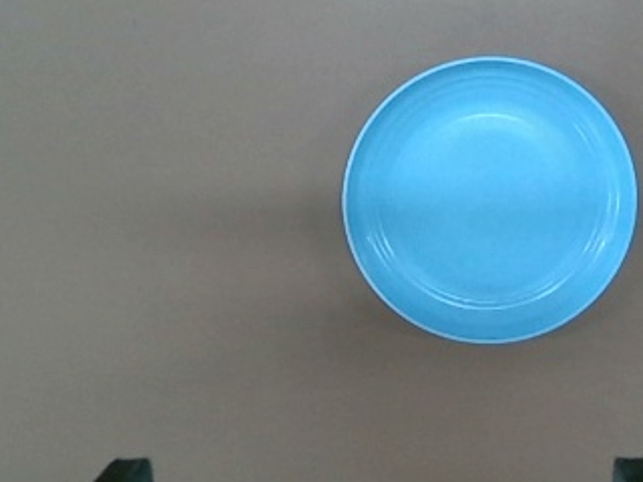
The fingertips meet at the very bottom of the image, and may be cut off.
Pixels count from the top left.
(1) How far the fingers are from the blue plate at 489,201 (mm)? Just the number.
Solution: 382
